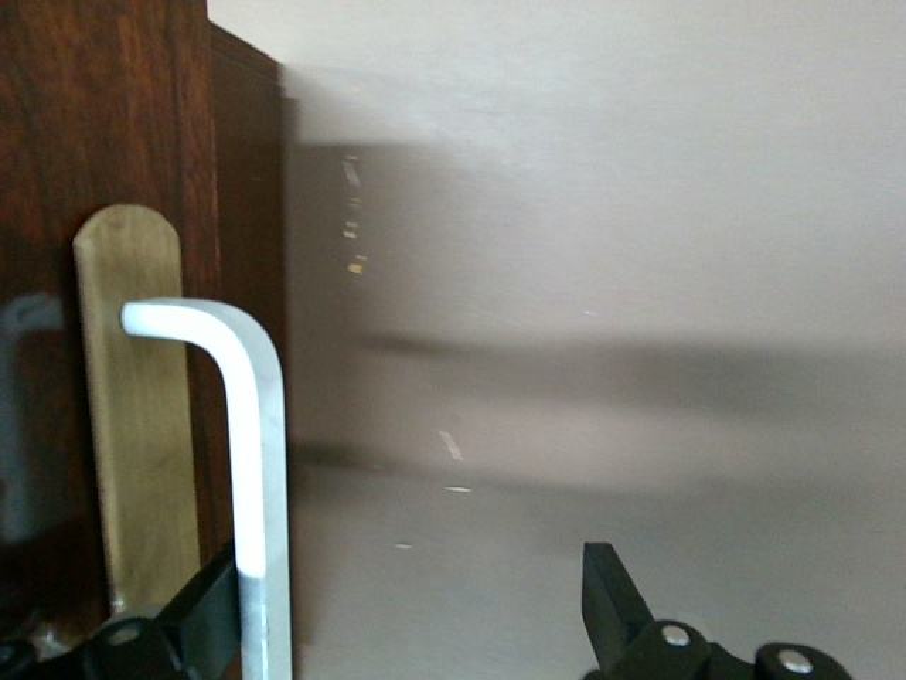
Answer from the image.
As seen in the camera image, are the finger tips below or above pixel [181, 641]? Above.
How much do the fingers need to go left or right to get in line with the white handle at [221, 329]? 4.4 cm to the left.
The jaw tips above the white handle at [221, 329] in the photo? No.
